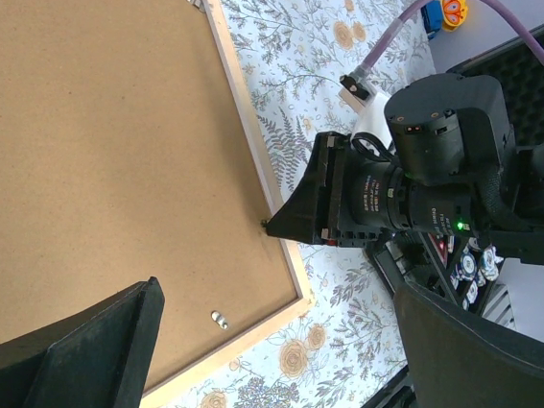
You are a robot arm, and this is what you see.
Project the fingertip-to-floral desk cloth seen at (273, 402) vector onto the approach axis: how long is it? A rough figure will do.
60mm
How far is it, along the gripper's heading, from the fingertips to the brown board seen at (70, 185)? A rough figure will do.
154mm
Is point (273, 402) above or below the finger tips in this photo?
Below
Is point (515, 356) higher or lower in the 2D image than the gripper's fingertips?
Lower
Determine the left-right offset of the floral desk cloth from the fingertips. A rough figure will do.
Left: 8mm
